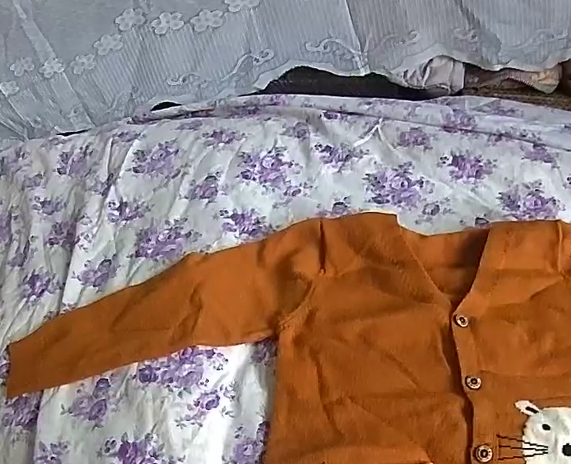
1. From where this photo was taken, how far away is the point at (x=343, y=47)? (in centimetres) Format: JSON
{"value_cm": 71.3}
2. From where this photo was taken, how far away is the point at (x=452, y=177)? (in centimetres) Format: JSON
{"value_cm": 55.6}
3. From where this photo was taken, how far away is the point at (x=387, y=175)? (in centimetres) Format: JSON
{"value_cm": 57.7}
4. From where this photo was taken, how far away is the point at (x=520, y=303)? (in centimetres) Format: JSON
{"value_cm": 40.8}
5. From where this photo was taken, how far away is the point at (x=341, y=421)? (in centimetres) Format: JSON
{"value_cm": 34.3}
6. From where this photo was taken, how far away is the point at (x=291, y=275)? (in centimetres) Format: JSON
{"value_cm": 46.9}
